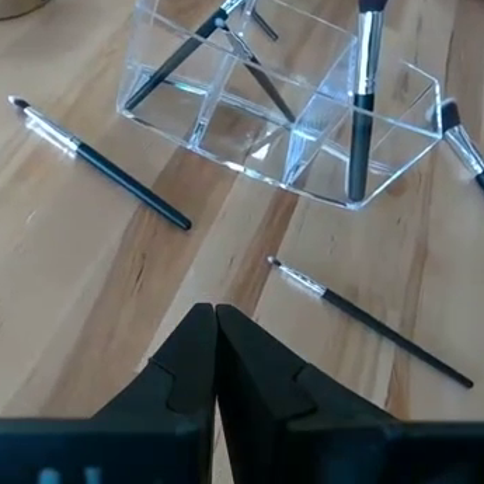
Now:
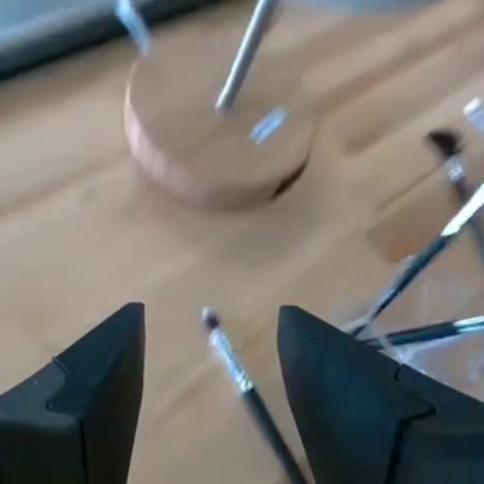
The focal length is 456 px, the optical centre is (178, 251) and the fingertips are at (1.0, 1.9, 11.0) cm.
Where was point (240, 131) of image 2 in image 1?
out of view
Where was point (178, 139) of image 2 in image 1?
out of view
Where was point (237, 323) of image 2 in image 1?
[49, 102]
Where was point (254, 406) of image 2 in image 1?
[92, 155]
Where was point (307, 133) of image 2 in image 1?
out of view
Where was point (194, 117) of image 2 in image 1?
out of view
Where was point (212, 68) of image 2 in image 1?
out of view
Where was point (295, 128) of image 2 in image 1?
out of view
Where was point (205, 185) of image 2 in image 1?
out of view
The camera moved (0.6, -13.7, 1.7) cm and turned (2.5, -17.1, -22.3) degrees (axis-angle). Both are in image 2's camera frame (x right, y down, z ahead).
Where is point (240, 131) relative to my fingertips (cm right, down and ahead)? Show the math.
Same point in image 1: out of view, so can't triangulate
Estimated depth ≈ 31.1 cm
Right of the camera = (x - centre x) · depth / focal length = (240 - 178) · 31.1 / 456 = 4.2 cm
Down from the camera = (y - centre y) · depth / focal length = (131 - 251) · 31.1 / 456 = -8.2 cm
From the fingertips = (right, down, depth) - fingertips = (4.2, -8.2, 31.1) - (1.0, 1.9, 11.0) = (3.2, -10.1, 20.1) cm
Between the fingers? no
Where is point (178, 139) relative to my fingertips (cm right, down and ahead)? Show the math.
Same point in image 1: out of view, so can't triangulate
Estimated depth ≈ 30.0 cm
Right of the camera = (x - centre x) · depth / focal length = (178 - 178) · 30.0 / 456 = 0.0 cm
Down from the camera = (y - centre y) · depth / focal length = (139 - 251) · 30.0 / 456 = -7.4 cm
From the fingertips = (right, down, depth) - fingertips = (0.0, -7.4, 30.0) - (1.0, 1.9, 11.0) = (-1.0, -9.3, 19.0) cm
Between the fingers? no
